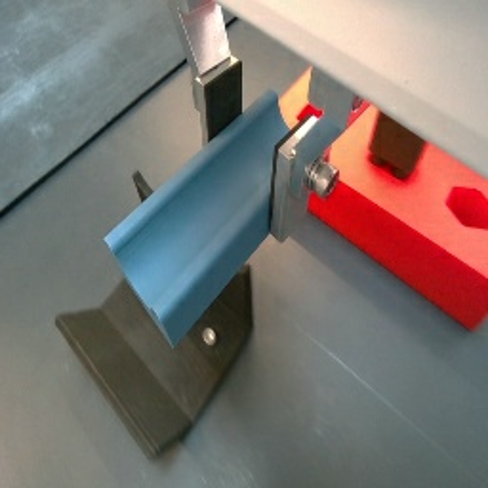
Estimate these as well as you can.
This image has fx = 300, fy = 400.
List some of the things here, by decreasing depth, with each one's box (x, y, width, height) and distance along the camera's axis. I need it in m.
- red plastic block: [309, 107, 179, 223], 0.232 m
- black angled bracket: [55, 265, 199, 193], 0.229 m

